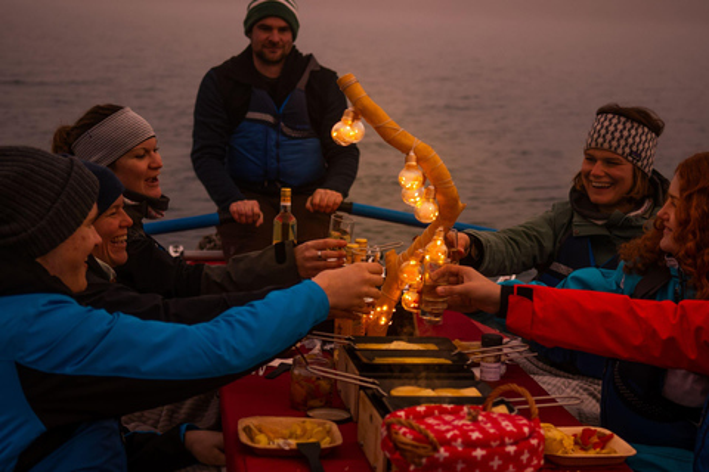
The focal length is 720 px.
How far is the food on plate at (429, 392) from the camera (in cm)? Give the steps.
Opposite edges: (390, 391), (480, 392)
True size ≈ 17.6 cm
Apparent size = √((480 - 390)² + (392 - 391)²) = 90 px
Distance from the camera = focal length × true size / apparent size = 720 × 17.6 / 90 = 140.8 cm
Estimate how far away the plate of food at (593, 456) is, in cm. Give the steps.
Opposite edges: (545, 444), (635, 450)
True size ≈ 18.1 cm
Apparent size = √((635 - 545)² + (450 - 444)²) = 90 px
Distance from the camera = focal length × true size / apparent size = 720 × 18.1 / 90 = 144.8 cm
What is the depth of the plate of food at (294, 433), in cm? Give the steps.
Opposite edges: (238, 436), (342, 436)
True size ≈ 21.4 cm
Apparent size = 342 - 238 = 104 px
Distance from the camera = focal length × true size / apparent size = 720 × 21.4 / 104 = 148.2 cm
